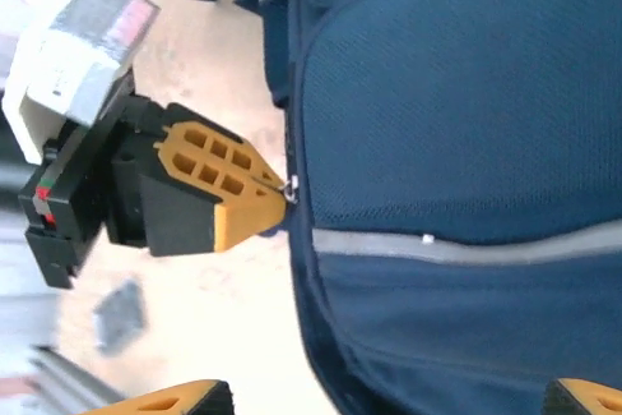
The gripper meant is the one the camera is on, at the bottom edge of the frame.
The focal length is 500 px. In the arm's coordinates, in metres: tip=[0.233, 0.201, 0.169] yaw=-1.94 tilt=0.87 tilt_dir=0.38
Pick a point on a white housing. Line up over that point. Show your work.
White housing: at (50, 72)
Spot straight below the gripper: (556, 355)
Error right in the picture ~ -0.131 m
Error up in the picture ~ 0.094 m
Picture right, in the arm's axes = (cos(yaw), sin(yaw)) = (cos(-1.94), sin(-1.94)) = (-0.361, -0.933)
Picture up, in the arm's axes = (-sin(yaw), cos(yaw)) = (0.933, -0.361)
Move = error right * picture right + error up * picture up = -0.131 * (-0.361, -0.933) + 0.094 * (0.933, -0.361) = (0.135, 0.088) m
New position = tip + move = (0.233, 0.201) + (0.135, 0.088) = (0.368, 0.289) m
Length of the move = sqrt(0.135**2 + 0.088**2) = 0.161 m
Lined up before moving (within 0.02 m)? 0.161 >= 0.02, so no
